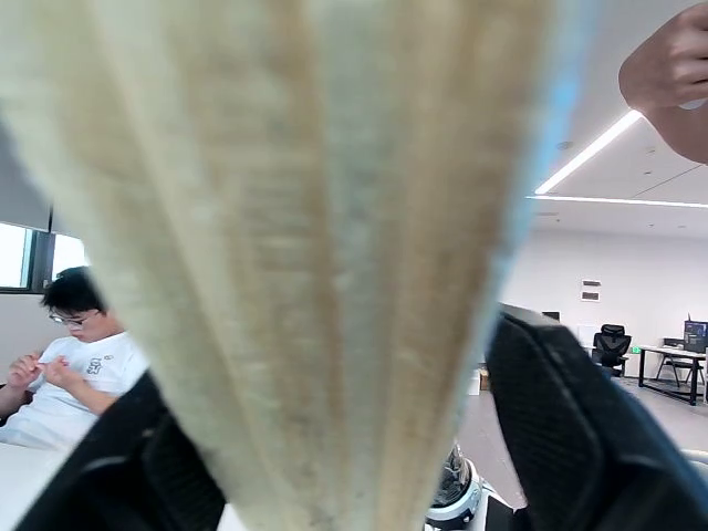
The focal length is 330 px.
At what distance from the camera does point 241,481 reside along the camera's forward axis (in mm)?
64

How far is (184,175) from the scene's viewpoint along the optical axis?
4.1cm

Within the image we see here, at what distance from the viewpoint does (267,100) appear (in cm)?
4.0

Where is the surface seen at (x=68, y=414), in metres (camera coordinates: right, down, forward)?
(-0.902, 0.382, 1.011)

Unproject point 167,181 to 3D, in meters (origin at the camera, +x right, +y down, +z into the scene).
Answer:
(-0.024, -0.013, 0.041)

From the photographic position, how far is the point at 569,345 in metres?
0.061

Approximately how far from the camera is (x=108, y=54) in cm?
4.2

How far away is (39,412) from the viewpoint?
99.7 cm

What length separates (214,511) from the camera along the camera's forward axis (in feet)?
0.206

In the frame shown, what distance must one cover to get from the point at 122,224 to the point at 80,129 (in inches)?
0.53

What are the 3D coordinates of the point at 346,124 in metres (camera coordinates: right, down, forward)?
(-0.002, -0.020, 0.040)

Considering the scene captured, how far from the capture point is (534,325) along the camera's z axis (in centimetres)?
6.6

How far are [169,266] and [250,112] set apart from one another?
0.022 m

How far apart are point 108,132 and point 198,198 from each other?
0.015 metres

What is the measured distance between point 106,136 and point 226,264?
0.071 feet

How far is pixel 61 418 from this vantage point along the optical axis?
997 millimetres
